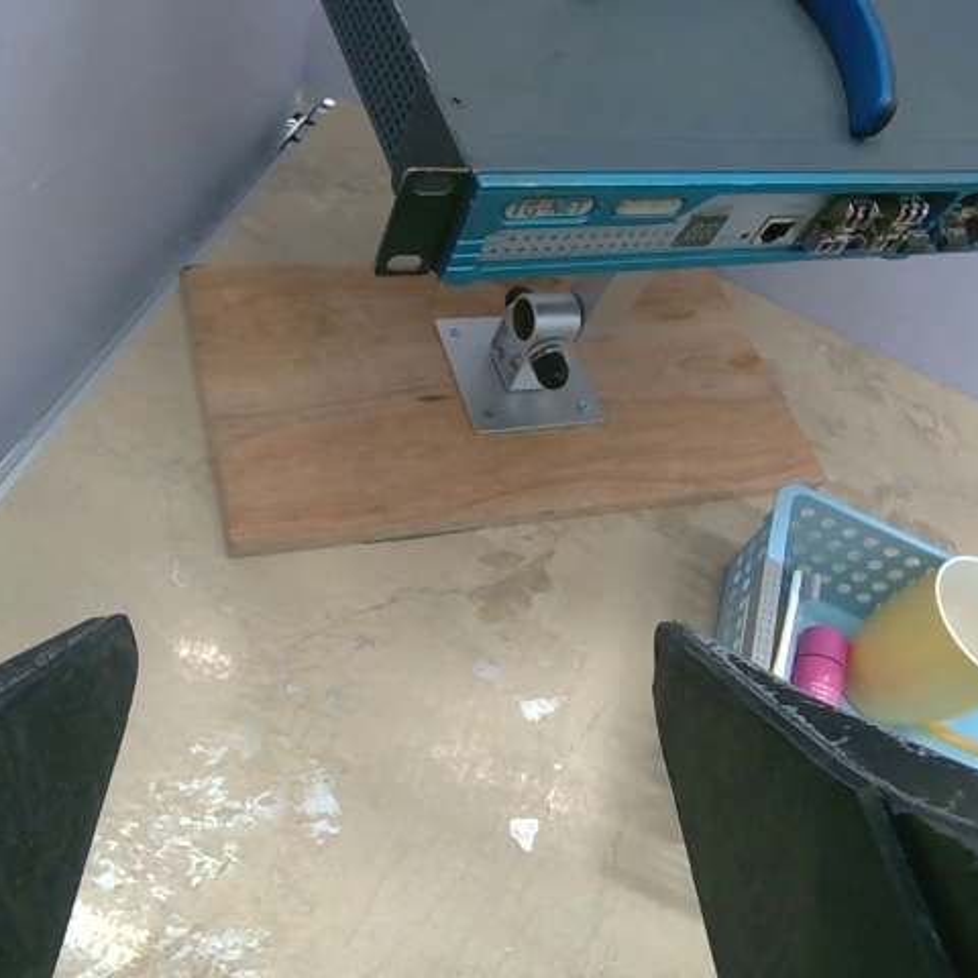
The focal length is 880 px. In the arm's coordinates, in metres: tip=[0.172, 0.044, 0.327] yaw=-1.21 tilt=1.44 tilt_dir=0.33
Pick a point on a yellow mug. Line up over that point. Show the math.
Yellow mug: at (954, 650)
Going straight down, the gripper lands at: (244, 924)
Error right in the image ≈ 0.359 m
Error up in the image ≈ 0.135 m
Image right, in the arm's axes = (cos(yaw), sin(yaw)) = (cos(-1.21), sin(-1.21)) = (0.353, -0.936)
Image up, in the arm's axes = (-sin(yaw), cos(yaw)) = (0.936, 0.353)
Move = error right · image right + error up · image up = 0.359 · (0.353, -0.936) + 0.135 · (0.936, 0.353) = (0.253, -0.288) m
Goal = tip + move = (0.172, 0.044) + (0.253, -0.288) = (0.425, -0.244) m
Distance to move = √(0.253² + (-0.288)²) = 0.383 m
Already lined up (within 0.02 m)? 0.383 ≥ 0.02, so no
